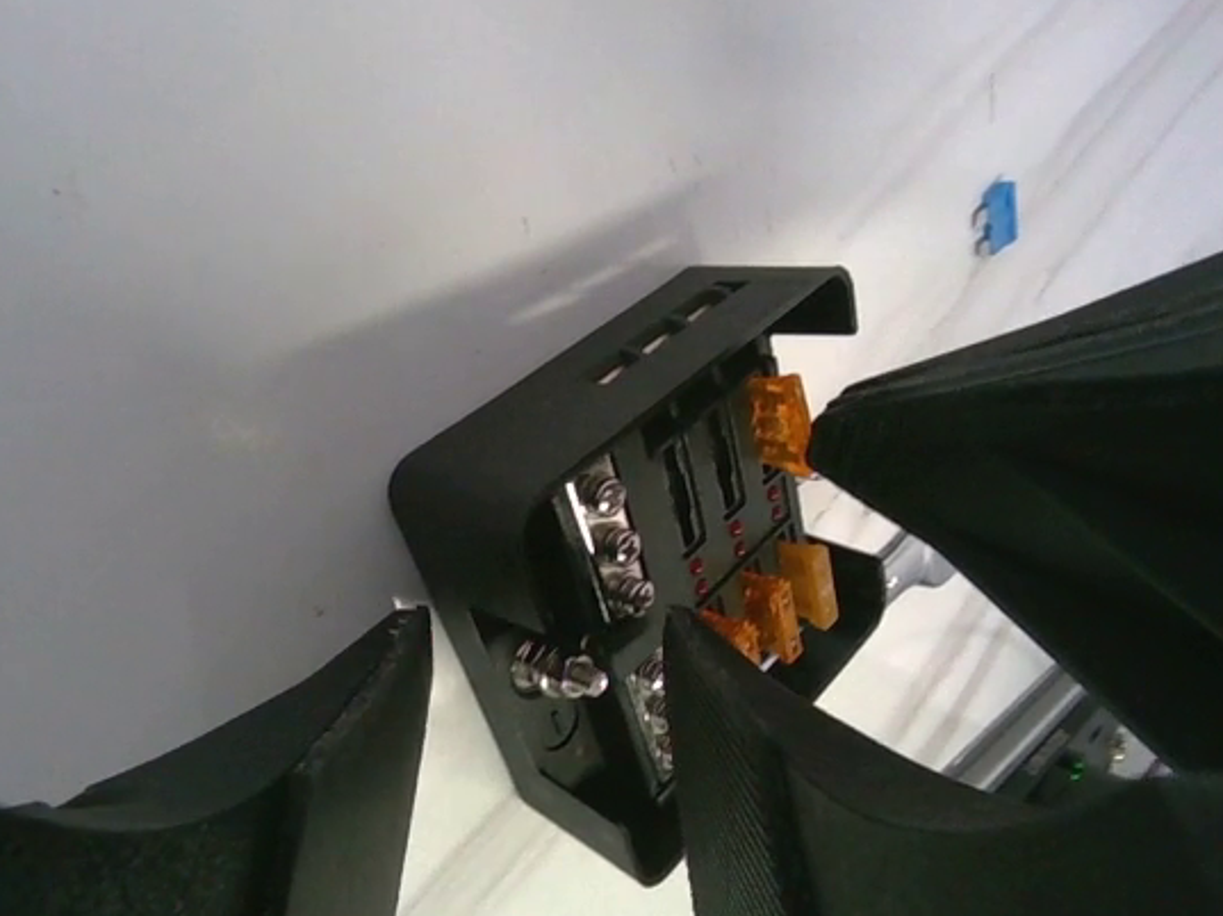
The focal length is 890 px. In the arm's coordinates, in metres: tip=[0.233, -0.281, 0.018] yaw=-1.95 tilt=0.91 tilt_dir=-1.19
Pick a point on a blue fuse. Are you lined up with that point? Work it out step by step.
Blue fuse: at (996, 217)
Where the gripper would land if lowered straight down: (507, 618)
Error right in the picture: about 0.202 m
Error up in the picture: about 0.066 m
Picture right, in the arm's axes = (cos(yaw), sin(yaw)) = (cos(-1.95), sin(-1.95)) = (-0.370, -0.929)
Picture up, in the arm's axes = (-sin(yaw), cos(yaw)) = (0.929, -0.370)
Move = error right * picture right + error up * picture up = 0.202 * (-0.370, -0.929) + 0.066 * (0.929, -0.370) = (-0.013, -0.212) m
Target = tip + move = (0.233, -0.281) + (-0.013, -0.212) = (0.220, -0.493) m
Length of the move = sqrt((-0.013)^2 + (-0.212)^2) = 0.212 m
Lined up (within 0.02 m)? 0.212 >= 0.02, so no
